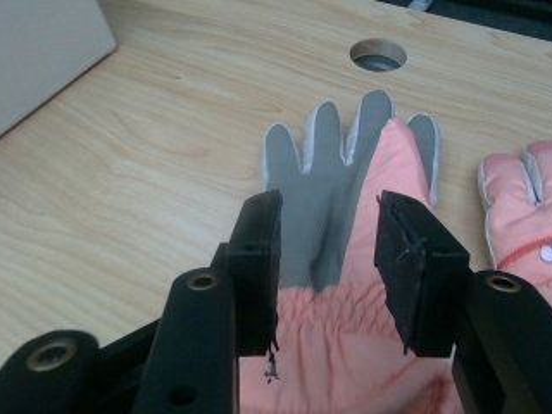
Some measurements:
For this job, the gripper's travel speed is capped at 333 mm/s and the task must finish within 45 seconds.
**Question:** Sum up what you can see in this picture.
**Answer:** Pink gloves, one of them showing grey fingers, lie on a light wood-grain surface in front of my black gripper.

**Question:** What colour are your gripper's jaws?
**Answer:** My gripper's jaws are black.

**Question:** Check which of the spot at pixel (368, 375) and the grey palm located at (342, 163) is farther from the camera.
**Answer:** That's the grey palm located at (342, 163).

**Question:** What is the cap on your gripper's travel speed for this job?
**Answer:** 333 mm/s

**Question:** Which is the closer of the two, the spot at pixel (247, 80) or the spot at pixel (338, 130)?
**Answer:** the spot at pixel (338, 130)

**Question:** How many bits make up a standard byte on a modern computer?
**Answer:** Eight bits

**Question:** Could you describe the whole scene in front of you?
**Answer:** I'm looking down at a light wood-grain surface with a pink and grey glove lying between my gripper's jaws. Part of another pink glove is visible at the right edge. There is a round hole in the surface towards the back, and a pale, flat-sided object in the upper left corner.

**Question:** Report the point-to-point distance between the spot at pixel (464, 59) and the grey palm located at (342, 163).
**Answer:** roughly 18.3 cm

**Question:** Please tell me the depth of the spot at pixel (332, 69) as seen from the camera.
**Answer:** The depth is 31.8 cm.

